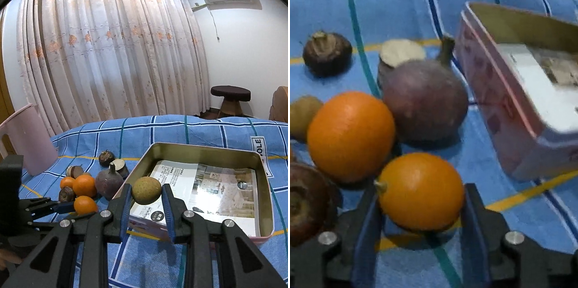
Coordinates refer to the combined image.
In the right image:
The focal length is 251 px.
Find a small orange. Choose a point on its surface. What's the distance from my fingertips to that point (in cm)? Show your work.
Where the fingertips would meet: pixel (419, 193), depth ≈ 13.1 cm
Small orange: pixel (421, 190), depth ≈ 9.5 cm
Ahead = object depth - fingertip depth = 9.5 - 13.1 = -3.6 cm
Right of the fingertips ≈ 0.0 cm
Down from the fingertips ≈ -1.0 cm
Total distance = √(ahead² + right² + down²) = √((-3.6)² + 0.0² + (-1.0)²) = 3.7 cm
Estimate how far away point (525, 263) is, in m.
0.063
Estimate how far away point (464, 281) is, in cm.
10.1
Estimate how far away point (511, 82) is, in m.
0.138
